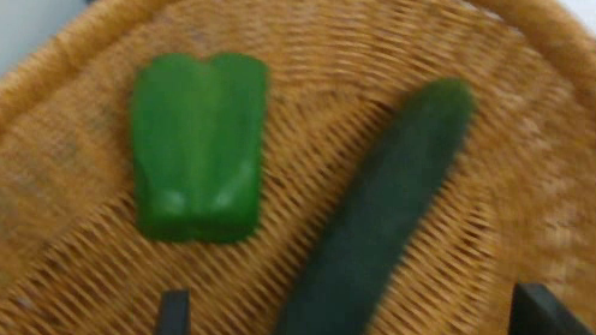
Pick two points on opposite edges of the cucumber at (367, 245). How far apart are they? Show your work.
Real size ≈ 3.4 cm
Opposite edges: (327, 225), (399, 262)
Apparent size = sqrt((399 - 327)^2 + (262 - 225)^2) = 81 px
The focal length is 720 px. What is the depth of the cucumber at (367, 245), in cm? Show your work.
Depth = focal length * real size / apparent size = 720 * 3.4 / 81 = 30.2 cm
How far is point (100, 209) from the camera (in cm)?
35.8
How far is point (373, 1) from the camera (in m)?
0.36
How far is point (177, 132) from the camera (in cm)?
30.3
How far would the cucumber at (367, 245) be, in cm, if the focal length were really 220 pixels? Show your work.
Depth = focal length * real size / apparent size = 220 * 3.4 / 81 = 9.2 cm
